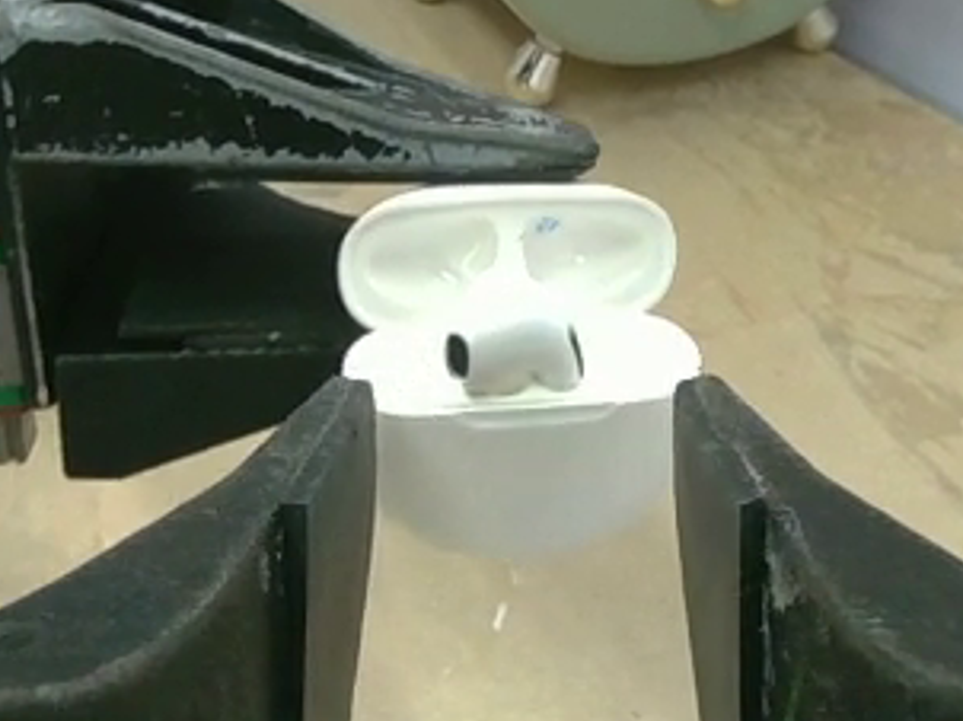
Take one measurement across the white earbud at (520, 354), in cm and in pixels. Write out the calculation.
True size: about 1.8 cm
Opposite edges: (444, 361), (581, 349)
Size in pixels = sqrt((581 - 444)^2 + (361 - 349)^2) = 138 px
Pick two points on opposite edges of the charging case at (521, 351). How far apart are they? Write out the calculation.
True size: about 5.0 cm
Opposite edges: (510, 185), (536, 554)
Size in pixels = sqrt((536 - 510)^2 + (554 - 185)^2) = 370 px
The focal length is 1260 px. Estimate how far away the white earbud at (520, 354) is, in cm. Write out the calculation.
Distance from the camera = focal length * true size / size in pixels = 1260 * 1.8 / 138 = 16.4 cm
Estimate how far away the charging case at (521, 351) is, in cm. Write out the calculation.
Distance from the camera = focal length * true size / size in pixels = 1260 * 5.0 / 370 = 17.0 cm
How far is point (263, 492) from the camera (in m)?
0.11
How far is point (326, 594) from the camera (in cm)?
11.2
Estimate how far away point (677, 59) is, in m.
0.57
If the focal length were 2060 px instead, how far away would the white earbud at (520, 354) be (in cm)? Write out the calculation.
Distance from the camera = focal length * true size / size in pixels = 2060 * 1.8 / 138 = 26.9 cm
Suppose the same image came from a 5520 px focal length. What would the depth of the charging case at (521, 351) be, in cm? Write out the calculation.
Distance from the camera = focal length * true size / size in pixels = 5520 * 5.0 / 370 = 74.6 cm
